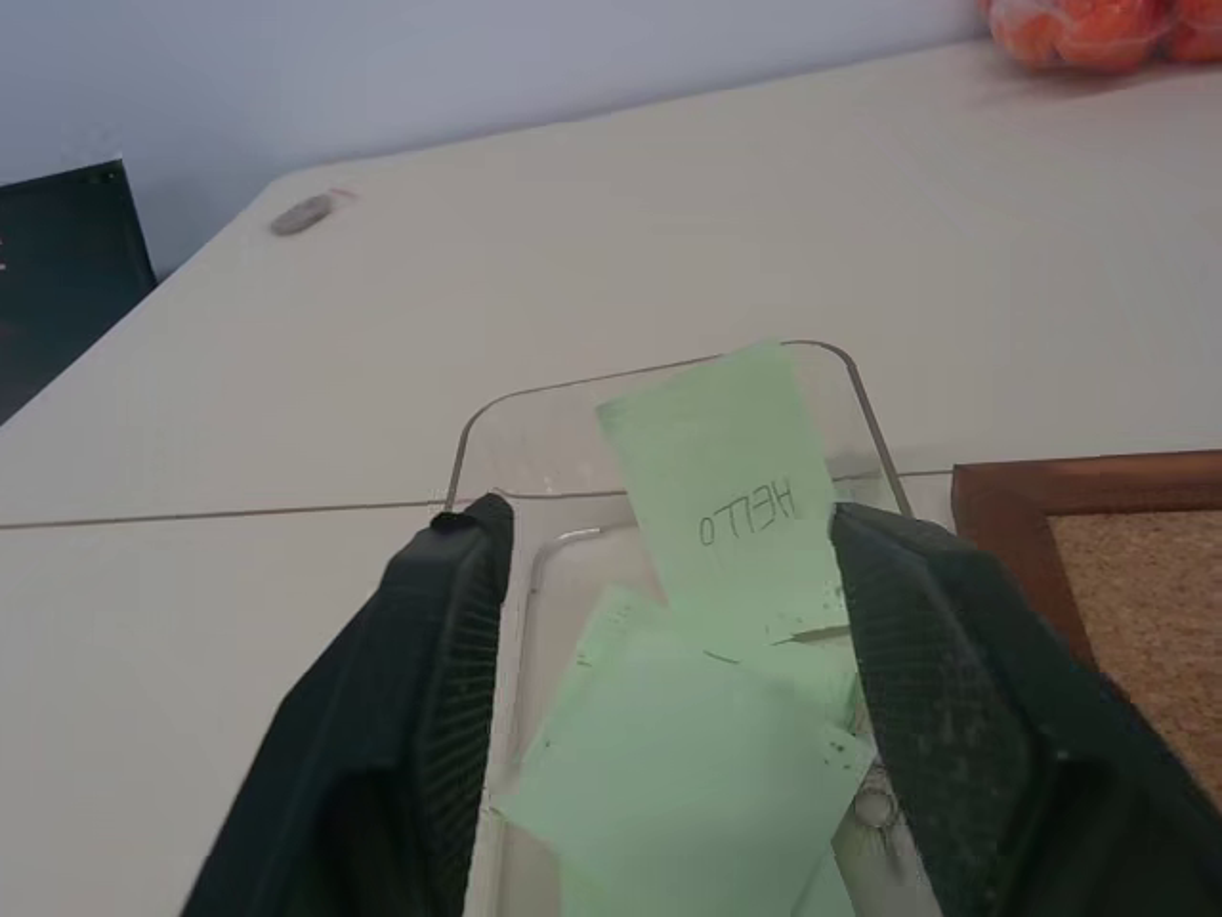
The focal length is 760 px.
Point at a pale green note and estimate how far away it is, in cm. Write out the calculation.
Position in the image: (718, 449)
Endpoints: (687, 372), (788, 636)
Size in the image = √((788 - 687)² + (636 - 372)²) = 283 px
Physical size ≈ 7.2 cm
Distance = focal length · physical size / size in the image = 760 · 7.2 / 283 = 19.3 cm
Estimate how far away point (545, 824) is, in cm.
16.9
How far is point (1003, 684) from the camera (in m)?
0.06
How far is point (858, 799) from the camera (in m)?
0.16
